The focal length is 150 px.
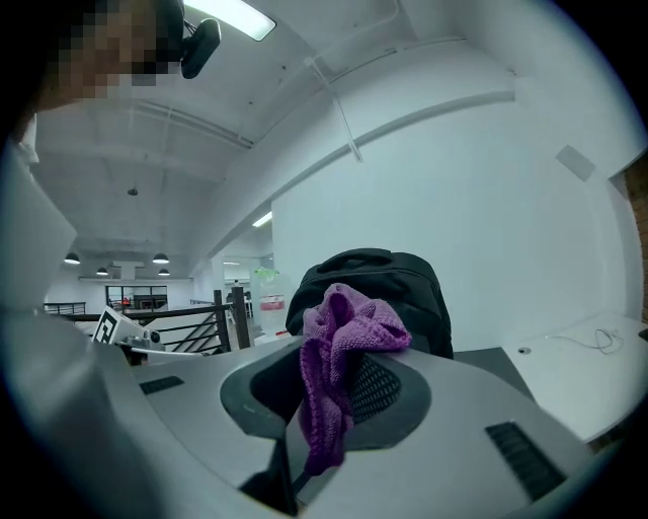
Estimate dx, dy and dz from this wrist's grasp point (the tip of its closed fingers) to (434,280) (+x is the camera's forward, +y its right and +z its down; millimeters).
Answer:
(127, 198, -18)

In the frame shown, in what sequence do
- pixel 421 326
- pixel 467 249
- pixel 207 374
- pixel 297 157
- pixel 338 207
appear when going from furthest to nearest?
pixel 297 157 → pixel 338 207 → pixel 467 249 → pixel 421 326 → pixel 207 374

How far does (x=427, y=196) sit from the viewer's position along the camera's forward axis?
2.271 ft

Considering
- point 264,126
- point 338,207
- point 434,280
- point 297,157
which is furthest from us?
point 264,126

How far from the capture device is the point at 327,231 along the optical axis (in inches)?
42.51

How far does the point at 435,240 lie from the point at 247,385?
867 mm

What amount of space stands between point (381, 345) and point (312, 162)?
1.387 m

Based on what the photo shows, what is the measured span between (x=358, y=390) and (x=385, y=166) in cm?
107.1

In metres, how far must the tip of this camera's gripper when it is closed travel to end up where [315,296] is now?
0.165

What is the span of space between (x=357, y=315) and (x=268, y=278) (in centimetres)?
103.7

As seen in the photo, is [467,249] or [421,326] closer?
[421,326]

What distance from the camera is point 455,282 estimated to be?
1.984ft

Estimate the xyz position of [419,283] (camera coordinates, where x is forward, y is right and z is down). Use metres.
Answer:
(0.204, 0.138, 0.034)

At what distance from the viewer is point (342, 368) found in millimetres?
82

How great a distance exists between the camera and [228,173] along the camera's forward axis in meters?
2.537

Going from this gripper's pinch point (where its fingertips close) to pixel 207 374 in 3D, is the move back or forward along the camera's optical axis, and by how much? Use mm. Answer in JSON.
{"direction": "back", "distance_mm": 60}

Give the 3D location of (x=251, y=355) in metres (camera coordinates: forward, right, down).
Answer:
(0.072, -0.042, 0.053)

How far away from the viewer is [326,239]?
1080 mm

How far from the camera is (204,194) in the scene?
9.591ft

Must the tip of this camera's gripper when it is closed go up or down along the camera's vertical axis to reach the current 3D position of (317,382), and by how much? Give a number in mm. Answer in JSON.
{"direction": "down", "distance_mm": 28}

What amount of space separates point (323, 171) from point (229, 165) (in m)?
2.559

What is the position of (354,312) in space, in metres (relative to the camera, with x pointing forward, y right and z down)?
(0.100, 0.019, 0.036)

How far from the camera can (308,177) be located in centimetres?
123.1

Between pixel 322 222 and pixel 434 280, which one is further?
pixel 322 222

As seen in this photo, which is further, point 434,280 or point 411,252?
point 411,252

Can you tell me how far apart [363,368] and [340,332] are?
2.6 cm

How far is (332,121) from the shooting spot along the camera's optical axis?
1.058 m
